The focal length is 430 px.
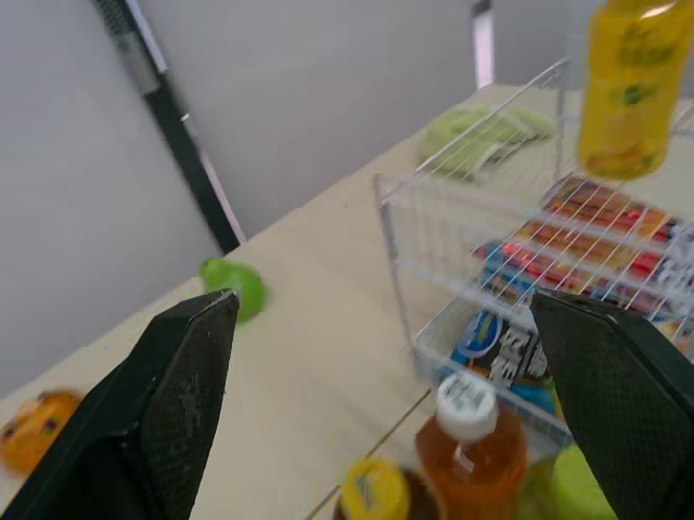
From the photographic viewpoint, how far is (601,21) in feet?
0.905

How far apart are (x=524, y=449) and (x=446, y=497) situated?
51 millimetres

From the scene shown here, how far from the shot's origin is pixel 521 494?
8.56 inches

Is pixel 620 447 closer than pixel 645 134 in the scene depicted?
Yes

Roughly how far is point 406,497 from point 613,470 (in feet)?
0.521

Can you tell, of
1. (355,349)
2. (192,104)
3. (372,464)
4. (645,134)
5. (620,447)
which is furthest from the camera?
(192,104)

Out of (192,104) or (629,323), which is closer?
(629,323)

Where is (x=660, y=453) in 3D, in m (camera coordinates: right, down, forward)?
(0.045, 0.028, 0.062)

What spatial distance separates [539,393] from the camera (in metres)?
0.306

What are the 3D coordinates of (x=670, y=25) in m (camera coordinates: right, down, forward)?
(0.193, -0.141, 0.254)

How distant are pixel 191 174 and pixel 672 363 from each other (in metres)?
0.762

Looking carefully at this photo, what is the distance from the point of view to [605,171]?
0.328 m

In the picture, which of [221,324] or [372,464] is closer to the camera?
[221,324]

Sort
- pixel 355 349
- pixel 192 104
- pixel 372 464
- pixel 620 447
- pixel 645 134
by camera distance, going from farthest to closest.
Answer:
pixel 192 104 → pixel 355 349 → pixel 645 134 → pixel 372 464 → pixel 620 447

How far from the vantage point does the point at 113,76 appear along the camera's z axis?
24.34 inches

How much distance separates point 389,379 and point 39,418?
1.125ft

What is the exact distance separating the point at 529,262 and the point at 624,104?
0.137 meters

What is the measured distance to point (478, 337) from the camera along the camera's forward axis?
1.178 ft

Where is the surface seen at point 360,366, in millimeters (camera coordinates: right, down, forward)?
(12, 107, 426)

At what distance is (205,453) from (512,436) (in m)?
0.206

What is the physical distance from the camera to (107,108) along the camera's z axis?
62.8 centimetres

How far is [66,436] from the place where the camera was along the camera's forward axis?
0.056 meters

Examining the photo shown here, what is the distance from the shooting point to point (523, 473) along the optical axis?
0.736 feet
